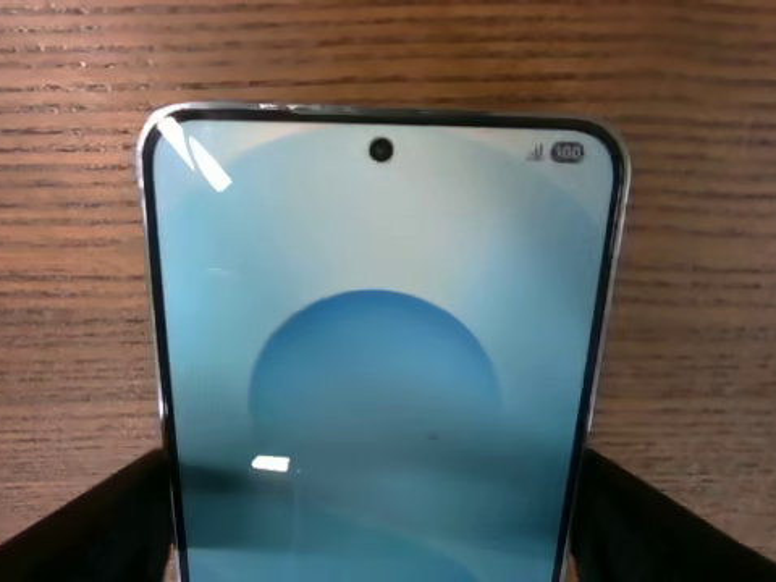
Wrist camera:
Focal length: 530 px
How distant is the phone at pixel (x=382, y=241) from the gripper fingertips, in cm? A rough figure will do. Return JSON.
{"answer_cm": 4}
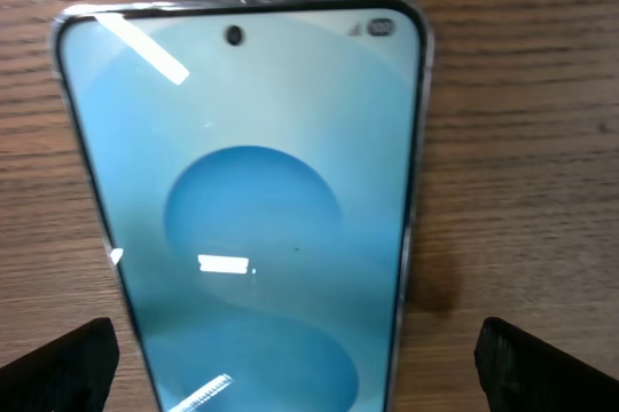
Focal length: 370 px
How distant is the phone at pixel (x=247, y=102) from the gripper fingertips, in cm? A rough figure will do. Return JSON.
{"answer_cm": 6}
